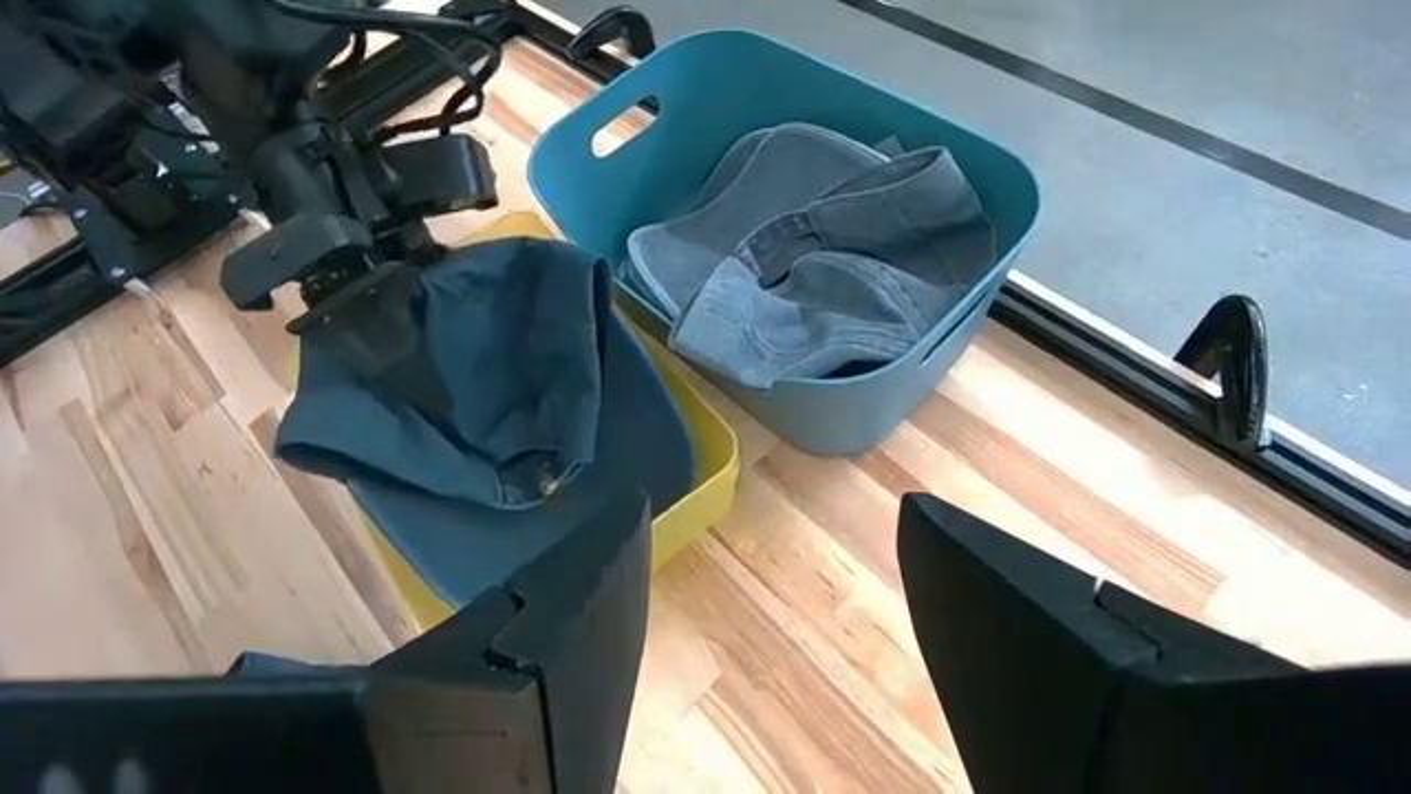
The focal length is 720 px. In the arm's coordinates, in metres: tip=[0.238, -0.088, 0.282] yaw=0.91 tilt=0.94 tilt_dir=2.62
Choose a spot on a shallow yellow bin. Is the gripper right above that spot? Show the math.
Shallow yellow bin: at (702, 508)
Where the gripper would land: (854, 748)
Offset right in the image ≈ -0.068 m
Offset up in the image ≈ 0.115 m
Image right, in the arm's axes = (cos(yaw), sin(yaw)) = (cos(0.91), sin(0.91)) = (0.614, 0.790)
Image up, in the arm's axes = (-sin(yaw), cos(yaw)) = (-0.790, 0.614)
Move = offset right × image right + offset up × image up = -0.068 × (0.614, 0.790) + 0.115 × (-0.790, 0.614) = (-0.133, 0.017) m
Goal = tip + move = (0.238, -0.088) + (-0.133, 0.017) = (0.105, -0.071) m
Length of the move = √((-0.133)² + 0.017²) = 0.134 m
Lined up (within 0.02 m)? 0.134 ≥ 0.02, so no
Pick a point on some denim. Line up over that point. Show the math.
Denim: at (477, 453)
Where the gripper would land: (854, 748)
Offset right in the image ≈ -0.177 m
Offset up in the image ≈ 0.133 m
Image right, in the arm's axes = (cos(yaw), sin(yaw)) = (cos(0.91), sin(0.91)) = (0.614, 0.790)
Image up, in the arm's axes = (-sin(yaw), cos(yaw)) = (-0.790, 0.614)
Move = offset right × image right + offset up × image up = -0.177 × (0.614, 0.790) + 0.133 × (-0.790, 0.614) = (-0.214, -0.058) m
Goal = tip + move = (0.238, -0.088) + (-0.214, -0.058) = (0.024, -0.146) m
Length of the move = √((-0.214)² + (-0.058)²) = 0.222 m
Already lined up (within 0.02 m)? 0.222 ≥ 0.02, so no
